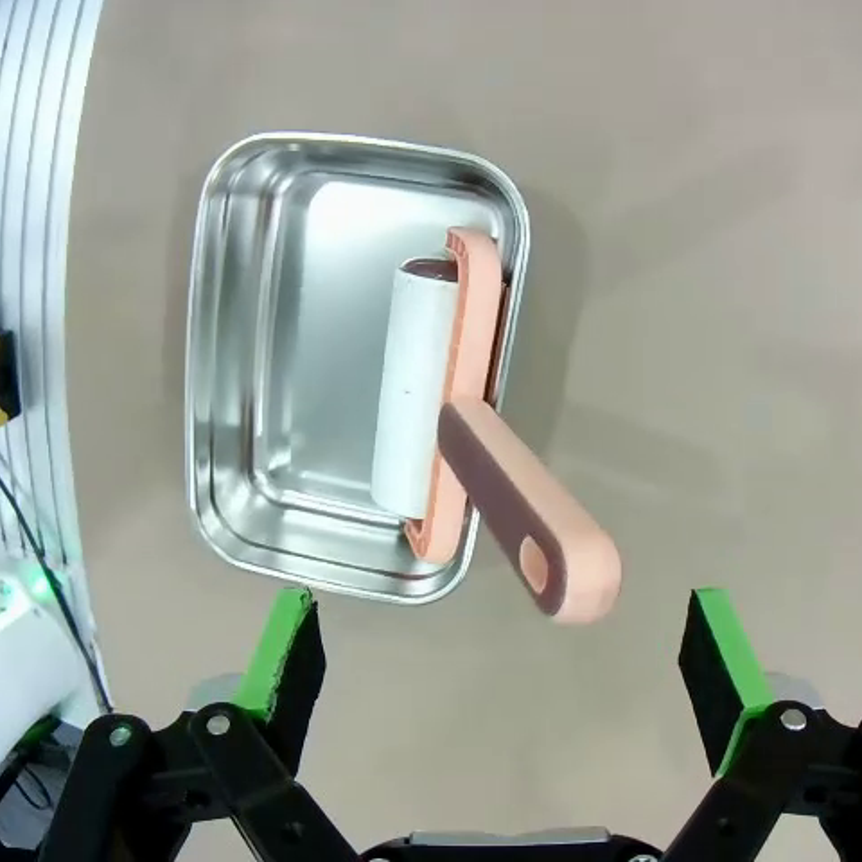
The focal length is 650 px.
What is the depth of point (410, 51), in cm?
24.6
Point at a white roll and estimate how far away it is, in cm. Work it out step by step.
Location: (424, 304)
Edges: (397, 513), (429, 261)
Span in pixels = sqrt((429 - 397)^2 + (513 - 261)^2) = 254 px
Actual span ≈ 10.3 cm
Distance from the camera = focal length * actual span / span in pixels = 650 * 10.3 / 254 = 26.4 cm
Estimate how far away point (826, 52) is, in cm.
23.5
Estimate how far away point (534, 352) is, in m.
0.291
